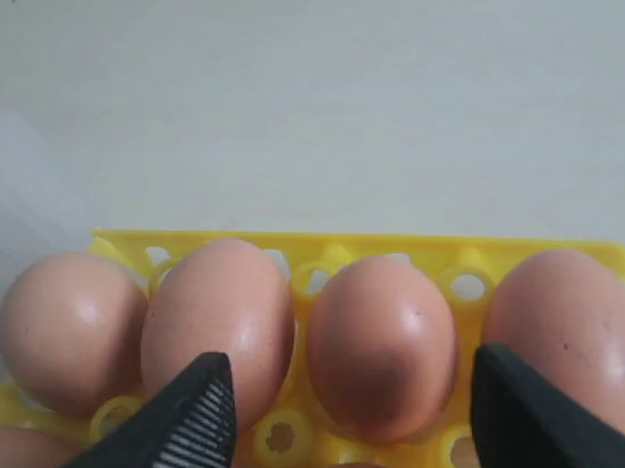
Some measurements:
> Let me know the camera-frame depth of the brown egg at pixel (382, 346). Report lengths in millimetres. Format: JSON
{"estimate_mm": 133}
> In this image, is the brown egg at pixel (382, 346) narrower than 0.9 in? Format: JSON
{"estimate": false}
